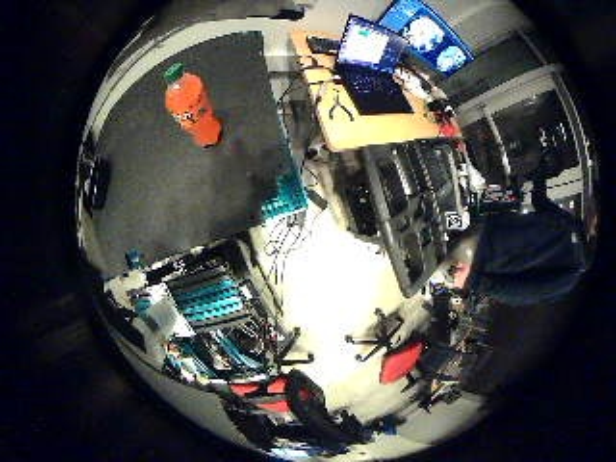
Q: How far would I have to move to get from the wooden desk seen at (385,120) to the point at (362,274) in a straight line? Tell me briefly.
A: Around 137.6 cm, point to point.
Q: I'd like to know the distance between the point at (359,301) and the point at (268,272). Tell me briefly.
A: approx 97.1 cm
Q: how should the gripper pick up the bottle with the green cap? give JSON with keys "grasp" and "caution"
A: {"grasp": "around the middle of the body", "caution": "squeeze gently and keep it upright so it doesn't leak"}
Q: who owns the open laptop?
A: can't tell from the photo
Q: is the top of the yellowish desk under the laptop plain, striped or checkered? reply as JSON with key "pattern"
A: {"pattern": "plain"}
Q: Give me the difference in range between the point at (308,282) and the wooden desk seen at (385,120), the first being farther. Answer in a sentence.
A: It's 61.3 cm deeper.
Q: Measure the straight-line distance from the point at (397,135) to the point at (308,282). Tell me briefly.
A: Somewhere around 125.3 cm.
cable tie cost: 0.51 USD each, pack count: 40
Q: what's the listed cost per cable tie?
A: 0.51 USD
